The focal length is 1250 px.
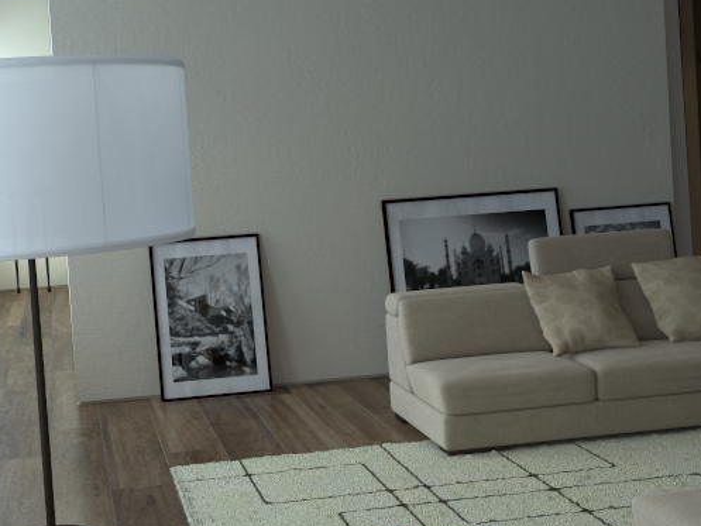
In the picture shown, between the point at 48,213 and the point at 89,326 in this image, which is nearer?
the point at 48,213

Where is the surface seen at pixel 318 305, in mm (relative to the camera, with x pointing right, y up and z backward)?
(-211, -270, -8055)

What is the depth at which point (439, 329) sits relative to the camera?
652 cm

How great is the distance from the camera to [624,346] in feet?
21.4

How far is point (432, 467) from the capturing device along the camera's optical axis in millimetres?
5824

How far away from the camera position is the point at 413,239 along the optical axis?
8.10m

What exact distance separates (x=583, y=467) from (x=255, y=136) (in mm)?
3200

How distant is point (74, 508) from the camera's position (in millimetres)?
5478

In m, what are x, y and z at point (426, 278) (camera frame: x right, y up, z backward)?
(0.48, -0.10, -8.09)

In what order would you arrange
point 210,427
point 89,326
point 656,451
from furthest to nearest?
point 89,326, point 210,427, point 656,451

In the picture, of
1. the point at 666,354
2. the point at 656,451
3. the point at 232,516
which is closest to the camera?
the point at 232,516

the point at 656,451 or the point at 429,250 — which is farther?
the point at 429,250

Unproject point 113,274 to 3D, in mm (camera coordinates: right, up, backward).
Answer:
(-1480, -72, -7734)

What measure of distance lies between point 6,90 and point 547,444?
14.4 ft

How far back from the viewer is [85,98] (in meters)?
2.28

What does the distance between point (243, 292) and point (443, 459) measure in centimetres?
231

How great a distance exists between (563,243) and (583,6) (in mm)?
2192

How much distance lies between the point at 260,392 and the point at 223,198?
1240mm

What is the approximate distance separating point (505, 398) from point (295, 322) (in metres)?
2.29

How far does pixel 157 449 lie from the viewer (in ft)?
21.3

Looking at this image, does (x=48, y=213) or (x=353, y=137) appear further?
(x=353, y=137)

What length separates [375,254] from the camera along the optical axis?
8115mm

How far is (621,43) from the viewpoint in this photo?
27.5ft
